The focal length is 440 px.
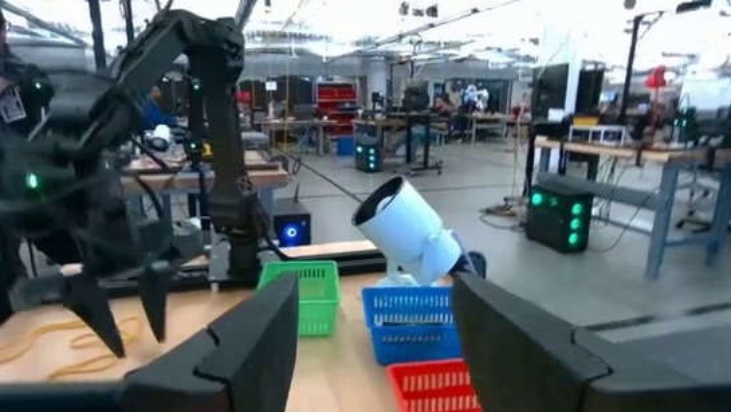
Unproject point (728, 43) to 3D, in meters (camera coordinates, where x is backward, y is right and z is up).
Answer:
(-3.323, 2.615, 1.167)

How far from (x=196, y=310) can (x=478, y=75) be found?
5283 mm

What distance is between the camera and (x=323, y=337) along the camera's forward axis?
578mm

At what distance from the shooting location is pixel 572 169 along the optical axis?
3774 millimetres

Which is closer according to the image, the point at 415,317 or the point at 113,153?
the point at 113,153

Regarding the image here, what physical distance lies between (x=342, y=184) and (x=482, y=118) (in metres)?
1.898

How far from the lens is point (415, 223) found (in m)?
0.647

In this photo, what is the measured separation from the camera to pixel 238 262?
736 mm

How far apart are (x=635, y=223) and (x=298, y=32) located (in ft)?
12.691

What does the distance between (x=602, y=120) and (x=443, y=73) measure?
2305 millimetres

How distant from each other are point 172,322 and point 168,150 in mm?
2089

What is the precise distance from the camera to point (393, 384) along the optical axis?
1.286 ft

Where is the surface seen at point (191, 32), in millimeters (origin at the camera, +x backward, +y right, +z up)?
(-558, -227, 225)

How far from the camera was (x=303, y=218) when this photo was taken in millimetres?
2695

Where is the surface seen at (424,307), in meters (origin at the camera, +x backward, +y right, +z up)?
(-0.605, 0.080, -0.141)

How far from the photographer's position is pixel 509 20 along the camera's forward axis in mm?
5141

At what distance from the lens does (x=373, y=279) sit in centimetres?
78.0

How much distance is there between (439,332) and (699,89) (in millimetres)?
3741

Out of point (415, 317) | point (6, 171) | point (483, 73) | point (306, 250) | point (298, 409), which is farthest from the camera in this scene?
point (483, 73)

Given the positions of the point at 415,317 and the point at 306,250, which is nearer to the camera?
the point at 415,317

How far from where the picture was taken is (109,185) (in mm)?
431

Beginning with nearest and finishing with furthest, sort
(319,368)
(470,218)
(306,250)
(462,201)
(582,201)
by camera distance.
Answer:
(319,368), (306,250), (582,201), (470,218), (462,201)

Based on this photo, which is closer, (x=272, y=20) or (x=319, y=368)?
(x=319, y=368)
